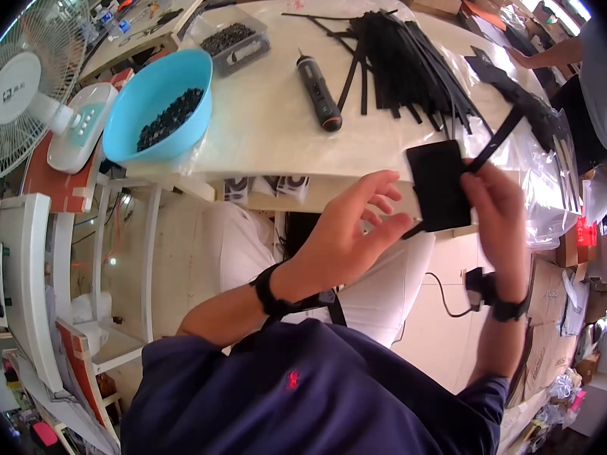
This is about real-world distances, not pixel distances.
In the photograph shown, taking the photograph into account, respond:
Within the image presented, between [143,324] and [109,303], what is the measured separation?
454 millimetres

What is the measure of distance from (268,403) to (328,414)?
61 mm

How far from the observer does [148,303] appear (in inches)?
35.34

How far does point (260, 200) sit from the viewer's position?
2.298ft

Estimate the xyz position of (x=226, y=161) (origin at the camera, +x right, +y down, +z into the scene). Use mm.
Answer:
(-125, -107, 355)

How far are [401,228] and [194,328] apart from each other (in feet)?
1.036

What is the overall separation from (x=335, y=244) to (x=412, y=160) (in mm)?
120

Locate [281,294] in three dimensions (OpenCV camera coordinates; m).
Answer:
(-0.024, 0.072, 0.244)

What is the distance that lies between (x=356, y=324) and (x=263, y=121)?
460 millimetres

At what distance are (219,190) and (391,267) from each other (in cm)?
58.9

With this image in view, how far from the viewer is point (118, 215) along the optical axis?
1.140 metres

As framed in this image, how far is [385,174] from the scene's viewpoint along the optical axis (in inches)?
9.22

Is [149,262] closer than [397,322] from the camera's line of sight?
No

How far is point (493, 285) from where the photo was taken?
0.212 meters

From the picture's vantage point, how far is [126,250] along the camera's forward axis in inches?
46.55

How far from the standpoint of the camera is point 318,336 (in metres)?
0.336

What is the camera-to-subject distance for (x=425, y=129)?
13.55 inches

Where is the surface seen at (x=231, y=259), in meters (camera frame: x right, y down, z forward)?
(-0.173, 0.077, 0.541)

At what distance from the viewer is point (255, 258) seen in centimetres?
56.7
